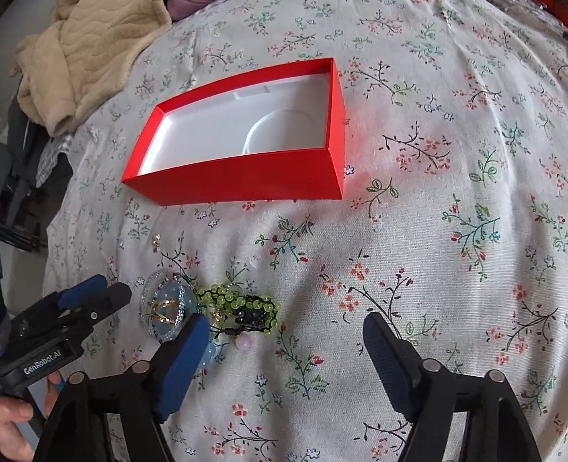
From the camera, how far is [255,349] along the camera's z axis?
0.157 metres

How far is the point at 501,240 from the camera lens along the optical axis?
0.386ft

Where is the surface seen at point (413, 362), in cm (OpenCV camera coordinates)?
(4.5, 4.5, 6.8)

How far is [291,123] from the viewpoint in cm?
16.1

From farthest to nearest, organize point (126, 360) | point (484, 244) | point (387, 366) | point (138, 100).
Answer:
point (138, 100) > point (126, 360) > point (484, 244) > point (387, 366)

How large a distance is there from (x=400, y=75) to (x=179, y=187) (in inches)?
8.88

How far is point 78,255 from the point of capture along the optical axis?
27.7cm

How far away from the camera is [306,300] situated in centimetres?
15.3

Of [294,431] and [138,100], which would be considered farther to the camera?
[138,100]

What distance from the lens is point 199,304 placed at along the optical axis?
7.08 inches

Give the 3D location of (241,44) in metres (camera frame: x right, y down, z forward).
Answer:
(-0.059, -0.259, 0.267)

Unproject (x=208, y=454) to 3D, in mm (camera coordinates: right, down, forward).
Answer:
(-63, 177, 130)

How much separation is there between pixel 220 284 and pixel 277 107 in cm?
14.1

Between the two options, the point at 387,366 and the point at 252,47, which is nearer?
the point at 387,366

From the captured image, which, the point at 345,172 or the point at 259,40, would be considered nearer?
the point at 345,172

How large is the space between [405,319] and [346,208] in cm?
8.2

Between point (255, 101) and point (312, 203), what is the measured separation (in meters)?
0.098

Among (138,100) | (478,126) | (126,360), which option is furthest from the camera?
(138,100)

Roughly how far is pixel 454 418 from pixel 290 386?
11.2cm

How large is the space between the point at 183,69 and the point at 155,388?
40.8cm

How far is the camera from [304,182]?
157mm

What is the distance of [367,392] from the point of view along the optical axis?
11.8cm

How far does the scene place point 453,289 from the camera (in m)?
0.122
